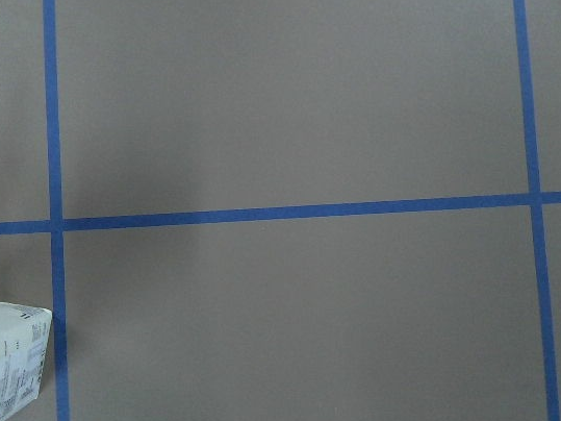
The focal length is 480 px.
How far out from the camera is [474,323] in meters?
0.409

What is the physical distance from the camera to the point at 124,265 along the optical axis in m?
0.395

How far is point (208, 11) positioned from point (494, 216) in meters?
0.297

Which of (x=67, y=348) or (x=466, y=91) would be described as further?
(x=466, y=91)

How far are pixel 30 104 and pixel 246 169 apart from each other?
186mm

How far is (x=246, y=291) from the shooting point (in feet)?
1.310

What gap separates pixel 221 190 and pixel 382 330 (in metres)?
0.178

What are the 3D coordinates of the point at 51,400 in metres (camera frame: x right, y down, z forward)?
(-0.185, 0.154, 0.386)

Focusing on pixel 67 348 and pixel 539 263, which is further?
pixel 539 263

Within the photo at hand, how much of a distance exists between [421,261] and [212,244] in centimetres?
17.4

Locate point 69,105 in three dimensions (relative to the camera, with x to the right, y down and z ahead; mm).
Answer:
(-175, -87, 398)

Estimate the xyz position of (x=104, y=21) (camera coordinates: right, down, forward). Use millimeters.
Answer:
(-148, -159, 402)

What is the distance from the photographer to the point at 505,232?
41.4cm

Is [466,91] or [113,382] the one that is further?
[466,91]

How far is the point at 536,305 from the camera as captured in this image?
0.412m

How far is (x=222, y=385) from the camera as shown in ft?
1.295

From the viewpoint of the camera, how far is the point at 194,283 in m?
0.397

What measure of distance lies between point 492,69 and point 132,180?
320 millimetres

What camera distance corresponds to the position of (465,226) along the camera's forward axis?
41.2 centimetres

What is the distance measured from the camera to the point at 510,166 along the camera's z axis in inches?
16.39

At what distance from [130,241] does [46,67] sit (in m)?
0.161
